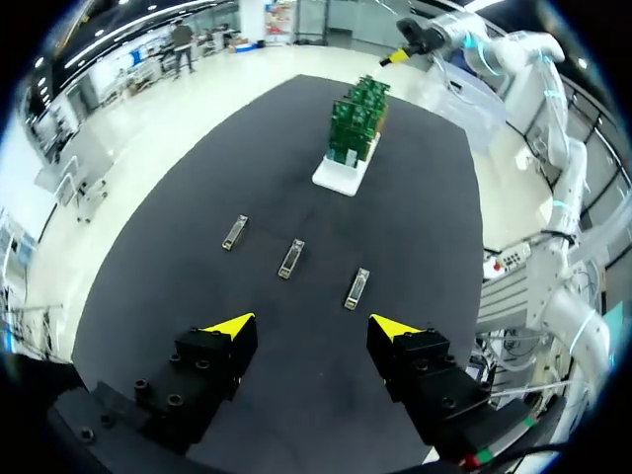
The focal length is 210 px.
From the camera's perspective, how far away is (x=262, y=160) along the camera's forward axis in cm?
38.1

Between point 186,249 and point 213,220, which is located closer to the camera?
point 186,249

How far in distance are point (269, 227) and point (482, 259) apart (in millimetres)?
397

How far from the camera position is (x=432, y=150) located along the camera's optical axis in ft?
1.466

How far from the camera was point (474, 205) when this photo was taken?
370mm

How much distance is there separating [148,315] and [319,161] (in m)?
0.413

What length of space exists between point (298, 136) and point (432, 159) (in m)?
0.325

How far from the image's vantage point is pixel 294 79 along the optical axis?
618 millimetres

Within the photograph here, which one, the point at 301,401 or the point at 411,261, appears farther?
the point at 411,261

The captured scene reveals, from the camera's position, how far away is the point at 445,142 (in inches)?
18.92

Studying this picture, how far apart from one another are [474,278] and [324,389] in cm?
30.6

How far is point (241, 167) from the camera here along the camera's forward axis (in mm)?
370

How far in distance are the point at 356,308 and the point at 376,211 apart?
16.5 cm

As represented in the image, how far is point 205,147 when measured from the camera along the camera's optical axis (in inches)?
15.73

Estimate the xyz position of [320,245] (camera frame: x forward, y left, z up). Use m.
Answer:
(0.305, -0.003, -0.007)

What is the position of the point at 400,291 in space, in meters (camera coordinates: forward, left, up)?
(0.278, -0.119, -0.074)

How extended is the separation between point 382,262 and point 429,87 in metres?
2.674

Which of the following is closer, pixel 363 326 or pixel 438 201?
pixel 363 326

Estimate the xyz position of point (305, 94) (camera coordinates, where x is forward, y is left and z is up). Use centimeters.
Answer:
(54.2, 4.0, 46.4)

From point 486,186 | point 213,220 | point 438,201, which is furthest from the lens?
point 486,186

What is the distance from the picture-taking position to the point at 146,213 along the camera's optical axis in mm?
308

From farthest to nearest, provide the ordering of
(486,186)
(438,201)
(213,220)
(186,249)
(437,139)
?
1. (486,186)
2. (437,139)
3. (438,201)
4. (213,220)
5. (186,249)

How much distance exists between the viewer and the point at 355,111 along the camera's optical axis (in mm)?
244
